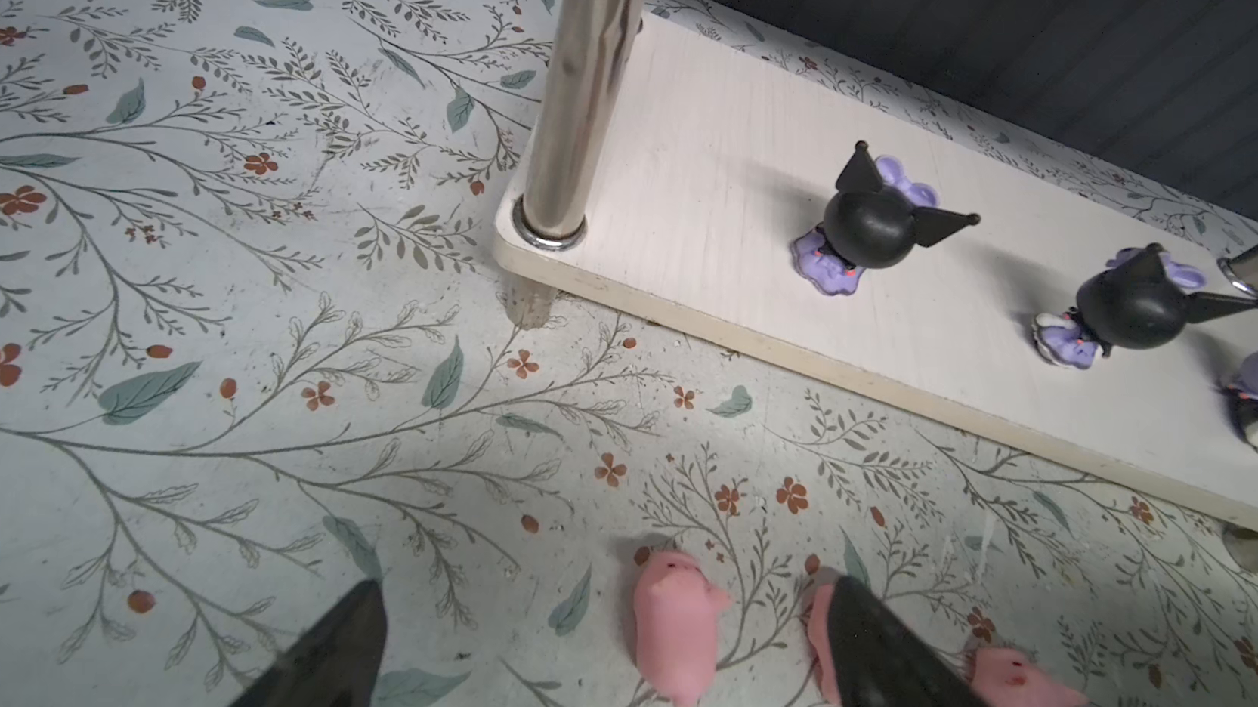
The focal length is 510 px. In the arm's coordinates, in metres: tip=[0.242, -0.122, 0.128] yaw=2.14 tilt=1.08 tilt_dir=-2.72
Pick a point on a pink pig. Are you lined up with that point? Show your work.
Pink pig: pixel (678, 602)
Where the gripper would land if lowered straight down: (515, 650)
Offset right in the image ~ 0.054 m
Offset up in the image ~ 0.013 m
Image right, in the arm's axes = (cos(yaw), sin(yaw)) = (cos(2.14), sin(2.14)) = (-0.539, 0.842)
Image up, in the arm's axes = (-sin(yaw), cos(yaw)) = (-0.842, -0.539)
Move = offset right * image right + offset up * image up = 0.054 * (-0.539, 0.842) + 0.013 * (-0.842, -0.539) = (-0.040, 0.038) m
Target = tip + move = (0.242, -0.122) + (-0.040, 0.038) = (0.202, -0.084) m
Length of the move = sqrt((-0.040)**2 + 0.038**2) = 0.055 m
Lined up (within 0.02 m)? 0.055 >= 0.02, so no
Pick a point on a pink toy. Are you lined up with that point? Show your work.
Pink toy: pixel (1015, 686)
Where the gripper would land if lowered straight down: (515, 650)
Offset right in the image ~ 0.203 m
Offset up in the image ~ -0.013 m
Image right, in the arm's axes = (cos(yaw), sin(yaw)) = (cos(2.14), sin(2.14)) = (-0.539, 0.842)
Image up, in the arm's axes = (-sin(yaw), cos(yaw)) = (-0.842, -0.539)
Move = offset right * image right + offset up * image up = 0.203 * (-0.539, 0.842) + (-0.013) * (-0.842, -0.539) = (-0.098, 0.178) m
Target = tip + move = (0.242, -0.122) + (-0.098, 0.178) = (0.144, 0.056) m
Length of the move = sqrt((-0.098)**2 + 0.178**2) = 0.203 m
Lined up (within 0.02 m)? 0.203 >= 0.02, so no
